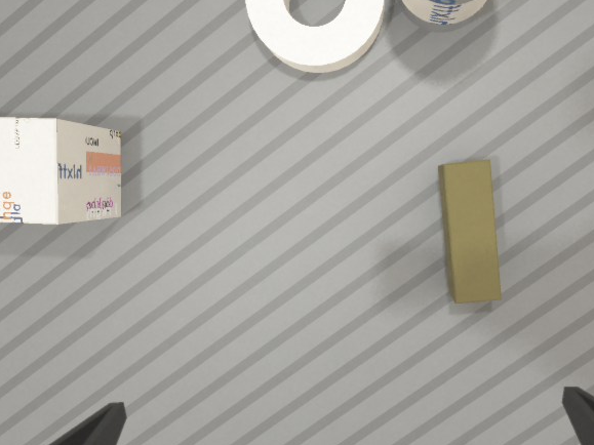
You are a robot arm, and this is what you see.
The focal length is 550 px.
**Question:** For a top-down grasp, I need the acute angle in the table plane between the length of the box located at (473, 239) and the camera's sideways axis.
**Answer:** 84°.

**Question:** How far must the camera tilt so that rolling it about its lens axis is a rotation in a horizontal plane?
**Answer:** 10°.

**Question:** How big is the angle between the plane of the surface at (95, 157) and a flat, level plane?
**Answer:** 90°.

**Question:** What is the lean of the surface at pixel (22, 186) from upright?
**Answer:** 90°.

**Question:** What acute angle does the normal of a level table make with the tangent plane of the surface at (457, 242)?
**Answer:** 88°.

